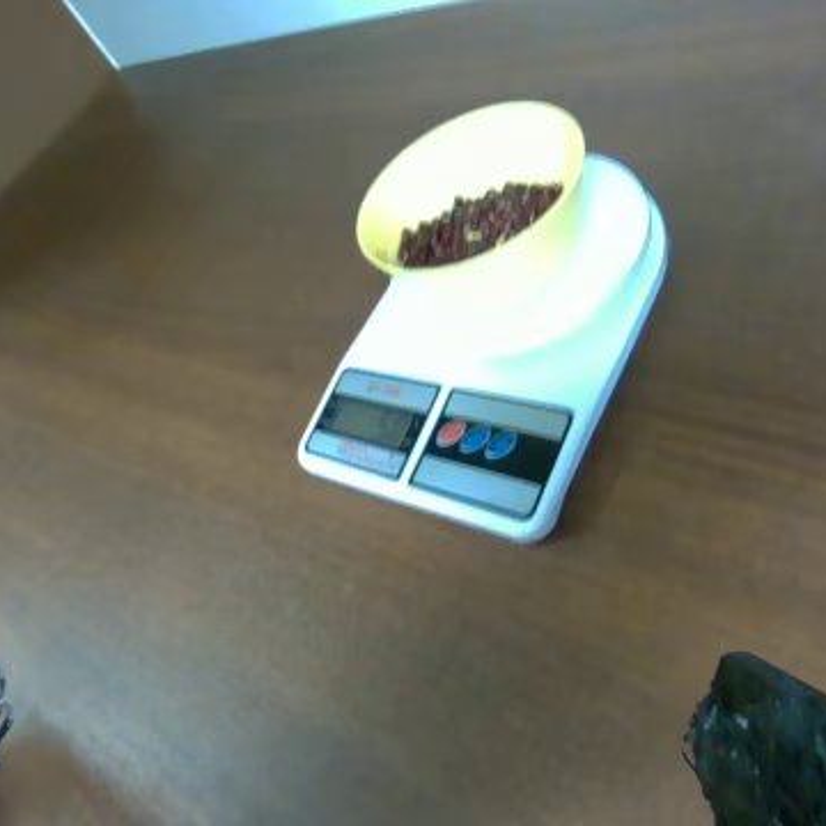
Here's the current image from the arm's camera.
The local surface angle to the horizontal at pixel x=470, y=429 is 8°.
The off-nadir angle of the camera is 44°.
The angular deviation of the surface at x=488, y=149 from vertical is 12°.
